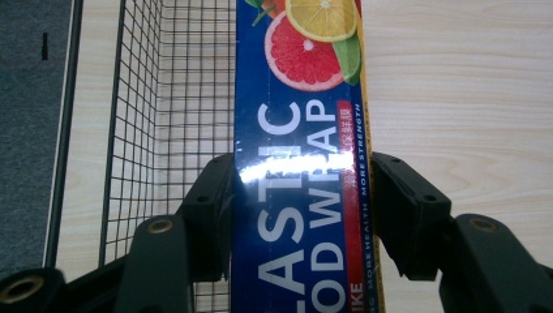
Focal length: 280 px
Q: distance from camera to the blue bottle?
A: blue bottle not found
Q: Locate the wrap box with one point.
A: <300, 162>
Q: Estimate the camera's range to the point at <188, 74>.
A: about 262 mm
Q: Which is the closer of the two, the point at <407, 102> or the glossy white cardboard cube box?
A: not in frame
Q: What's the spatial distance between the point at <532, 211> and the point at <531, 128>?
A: about 82 mm
